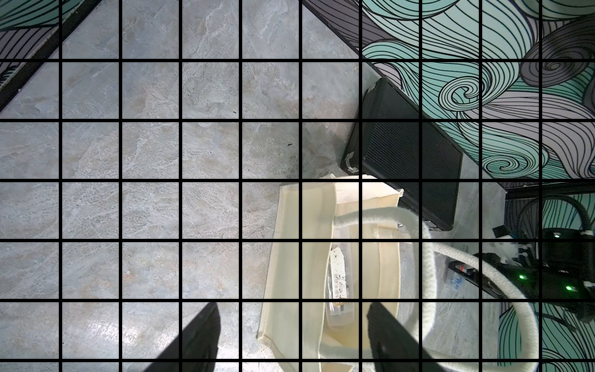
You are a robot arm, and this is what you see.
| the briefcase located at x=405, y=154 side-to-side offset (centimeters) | right 24 |
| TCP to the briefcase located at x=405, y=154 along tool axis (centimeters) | 37 |
